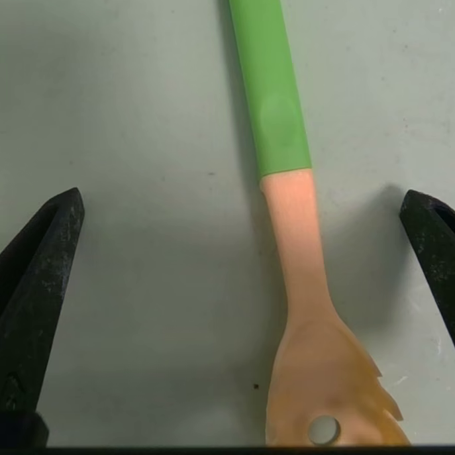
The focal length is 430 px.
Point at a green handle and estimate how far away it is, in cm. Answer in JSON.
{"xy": [264, 42], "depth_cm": 11.0}
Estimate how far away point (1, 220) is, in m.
0.124
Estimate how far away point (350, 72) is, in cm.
12.2
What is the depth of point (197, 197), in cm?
12.3
